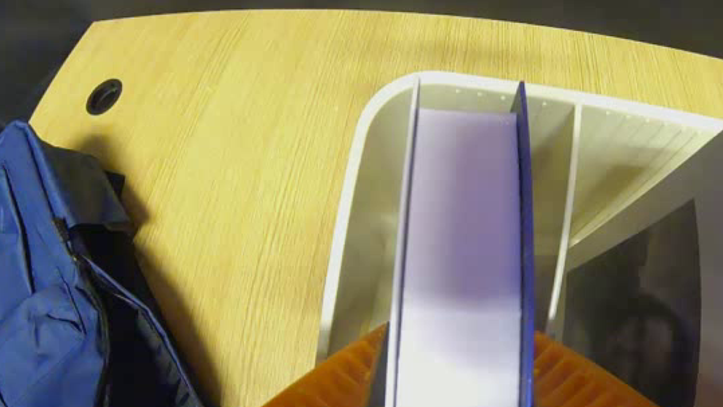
Between the point at (x=653, y=49) and the dark-covered book at (x=455, y=320), how far is it?
a: 44.3 cm
b: 20.4 cm
c: 9.4 cm
=> a: 44.3 cm
How far from the camera would you say the point at (x=653, y=49) is?
a: 10.6 cm
b: 19.5 cm
c: 65.5 cm
d: 35.7 cm
=> d: 35.7 cm
How far back from the lens is the dark-covered book at (x=455, y=320)?
a: 10.3 cm
b: 4.9 cm
=> a: 10.3 cm
What's the z-distance of the point at (x=209, y=106) from the camera?
a: 66.6 cm
b: 169.2 cm
c: 41.8 cm
d: 106.2 cm
=> c: 41.8 cm
is the point at (x=655, y=323) behind the point at (x=94, y=117) depth-wise
a: No
b: Yes
=> a: No
Estimate the distance from the camera to the point at (x=177, y=57).
a: 45.2 cm
b: 73.8 cm
=> a: 45.2 cm
